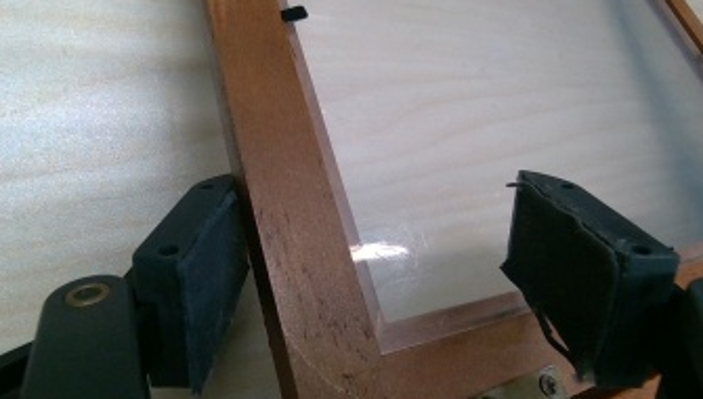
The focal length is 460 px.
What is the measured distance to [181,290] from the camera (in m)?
0.07

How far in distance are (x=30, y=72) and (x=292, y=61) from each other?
0.225 ft

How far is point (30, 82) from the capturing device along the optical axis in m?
0.11

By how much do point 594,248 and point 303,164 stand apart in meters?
0.05

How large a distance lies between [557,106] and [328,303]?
17.4 cm

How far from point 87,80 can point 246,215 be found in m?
0.07

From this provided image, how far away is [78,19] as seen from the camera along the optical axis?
11.6 centimetres

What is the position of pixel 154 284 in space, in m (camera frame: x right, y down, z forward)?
(-0.028, 0.012, 0.065)

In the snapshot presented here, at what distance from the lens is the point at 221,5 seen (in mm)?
91

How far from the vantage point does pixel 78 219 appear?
4.11 inches

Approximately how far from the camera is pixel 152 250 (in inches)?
2.60

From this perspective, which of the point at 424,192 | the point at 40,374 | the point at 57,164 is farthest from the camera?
the point at 424,192

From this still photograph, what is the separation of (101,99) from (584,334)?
0.12m

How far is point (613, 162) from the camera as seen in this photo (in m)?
0.21

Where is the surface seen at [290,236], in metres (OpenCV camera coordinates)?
(-0.010, 0.006, 0.075)

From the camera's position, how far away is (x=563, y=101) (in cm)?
20.9

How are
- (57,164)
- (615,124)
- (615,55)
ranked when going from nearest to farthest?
1. (57,164)
2. (615,124)
3. (615,55)

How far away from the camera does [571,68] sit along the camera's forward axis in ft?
0.72

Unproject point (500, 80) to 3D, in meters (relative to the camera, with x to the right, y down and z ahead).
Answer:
(0.063, -0.050, 0.192)

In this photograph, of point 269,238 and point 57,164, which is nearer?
point 269,238

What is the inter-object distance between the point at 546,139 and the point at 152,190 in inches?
6.20

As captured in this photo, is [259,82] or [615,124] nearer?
[259,82]
